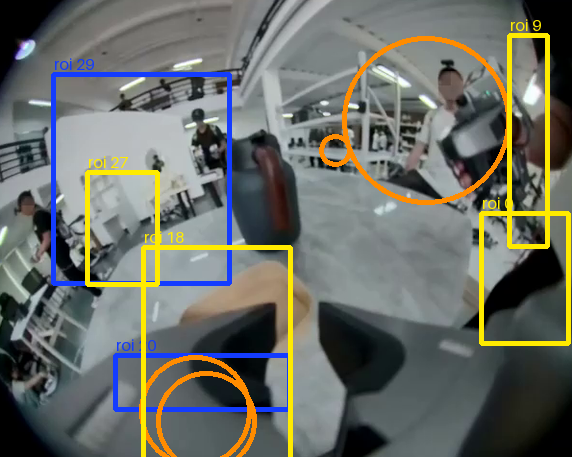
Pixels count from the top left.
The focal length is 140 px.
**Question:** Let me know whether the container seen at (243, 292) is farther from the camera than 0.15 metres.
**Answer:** yes

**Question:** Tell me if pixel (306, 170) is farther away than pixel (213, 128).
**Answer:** yes

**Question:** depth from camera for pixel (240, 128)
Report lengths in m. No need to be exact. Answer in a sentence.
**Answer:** The z-distance from the camera to pixel (240, 128) is 4.8 metres.

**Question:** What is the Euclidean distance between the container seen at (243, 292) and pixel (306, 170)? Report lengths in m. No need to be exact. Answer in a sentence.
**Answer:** The vector from the container seen at (243, 292) to pixel (306, 170) has a length of 2.8 metres.

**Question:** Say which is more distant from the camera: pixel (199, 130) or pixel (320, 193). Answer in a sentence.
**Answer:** Checking pixel (199, 130) against pixel (320, 193), the farther from the camera turns out to be pixel (199, 130).

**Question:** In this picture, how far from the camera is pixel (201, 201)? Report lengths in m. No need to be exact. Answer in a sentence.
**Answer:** From the lens, pixel (201, 201) is about 3.2 metres away.

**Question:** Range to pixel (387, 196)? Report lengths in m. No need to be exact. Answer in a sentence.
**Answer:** Along the camera's viewing axis, pixel (387, 196) is 0.5 metres out.

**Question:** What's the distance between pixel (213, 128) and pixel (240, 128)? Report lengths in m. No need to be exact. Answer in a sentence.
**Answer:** The direct distance between pixel (213, 128) and pixel (240, 128) works out to 4.1 metres.

